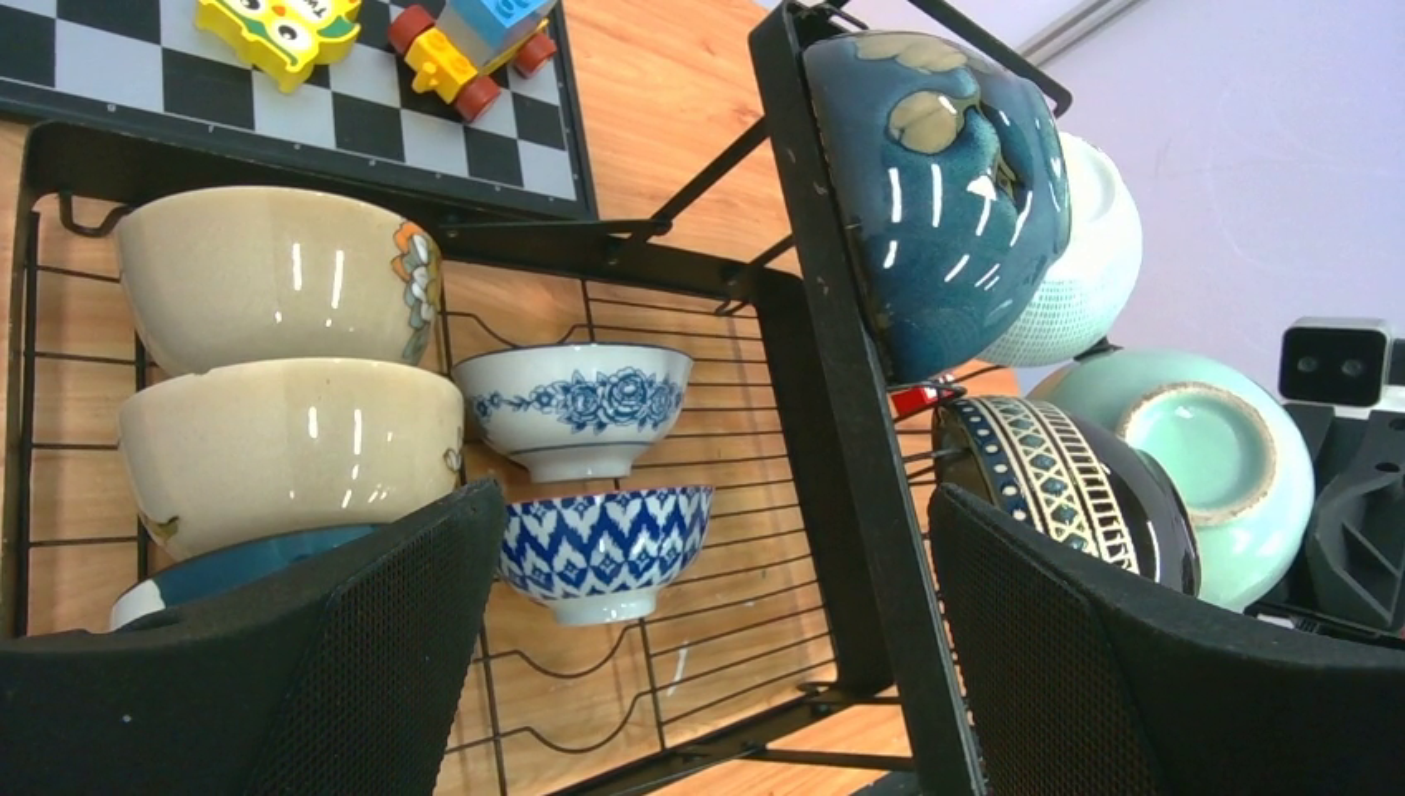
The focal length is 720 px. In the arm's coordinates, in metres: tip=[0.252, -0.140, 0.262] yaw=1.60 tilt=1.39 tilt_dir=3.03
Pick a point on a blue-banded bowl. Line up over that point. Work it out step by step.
Blue-banded bowl: pixel (597, 548)
Spot straight below the gripper: (382, 631)
Gap right in the image ~ 0.055 m
Gap up in the image ~ 0.029 m
Image right, in the arm's axes = (cos(yaw), sin(yaw)) = (cos(1.60), sin(1.60)) = (-0.029, 1.000)
Image up, in the arm's axes = (-sin(yaw), cos(yaw)) = (-1.000, -0.029)
Move = gap right * image right + gap up * image up = 0.055 * (-0.029, 1.000) + 0.029 * (-1.000, -0.029) = (-0.031, 0.054) m
New position = tip + move = (0.252, -0.140) + (-0.031, 0.054) = (0.221, -0.086) m
Length of the move = sqrt((-0.031)**2 + 0.054**2) = 0.062 m
Already lined up (within 0.02 m)? 0.062 >= 0.02, so no
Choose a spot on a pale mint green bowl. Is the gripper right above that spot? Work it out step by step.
Pale mint green bowl: pixel (1187, 410)
Spot straight below the gripper: (382, 631)
Gap right in the image ~ 0.195 m
Gap up in the image ~ 0.069 m
Image right, in the arm's axes = (cos(yaw), sin(yaw)) = (cos(1.60), sin(1.60)) = (-0.029, 1.000)
Image up, in the arm's axes = (-sin(yaw), cos(yaw)) = (-1.000, -0.029)
Move = gap right * image right + gap up * image up = 0.195 * (-0.029, 1.000) + 0.069 * (-1.000, -0.029) = (-0.075, 0.193) m
New position = tip + move = (0.252, -0.140) + (-0.075, 0.193) = (0.177, 0.053) m
Length of the move = sqrt((-0.075)**2 + 0.193**2) = 0.207 m
Lined up (within 0.02 m)? 0.207 >= 0.02, so no
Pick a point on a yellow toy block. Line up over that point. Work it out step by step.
Yellow toy block: pixel (441, 67)
Spot straight below the gripper: (382, 631)
Gap right in the image ~ -0.046 m (as if seen from straight overhead; perspective puts the point's pixel right of the landing spot)
Gap up in the image ~ 0.290 m
Image right, in the arm's axes = (cos(yaw), sin(yaw)) = (cos(1.60), sin(1.60)) = (-0.029, 1.000)
Image up, in the arm's axes = (-sin(yaw), cos(yaw)) = (-1.000, -0.029)
Move = gap right * image right + gap up * image up = -0.046 * (-0.029, 1.000) + 0.290 * (-1.000, -0.029) = (-0.289, -0.054) m
New position = tip + move = (0.252, -0.140) + (-0.289, -0.054) = (-0.037, -0.194) m
Length of the move = sqrt((-0.289)**2 + (-0.054)**2) = 0.294 m
Already lined up (within 0.02 m)? 0.294 >= 0.02, so no
